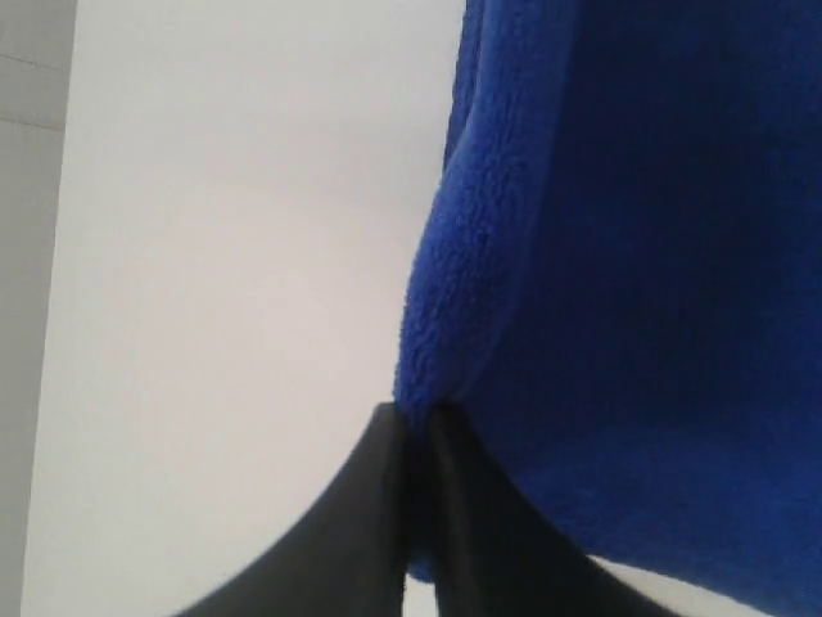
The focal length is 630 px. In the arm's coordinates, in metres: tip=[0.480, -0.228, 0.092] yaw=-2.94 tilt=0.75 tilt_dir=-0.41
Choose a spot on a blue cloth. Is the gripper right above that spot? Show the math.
Blue cloth: at (581, 217)
Where the gripper would land: (580, 400)
Error right in the image ≈ 0.016 m
Error up in the image ≈ 0.048 m
Image right, in the arm's axes = (cos(yaw), sin(yaw)) = (cos(-2.94), sin(-2.94)) = (-0.980, -0.200)
Image up, in the arm's axes = (-sin(yaw), cos(yaw)) = (0.200, -0.980)
Move = error right · image right + error up · image up = 0.016 · (-0.980, -0.200) + 0.048 · (0.200, -0.980) = (-0.006, -0.050) m
Target = tip + move = (0.480, -0.228) + (-0.006, -0.050) = (0.474, -0.278) m
Distance to move = √((-0.006)² + (-0.050)²) = 0.050 m
Lined up (within 0.02 m)? 0.050 ≥ 0.02, so no
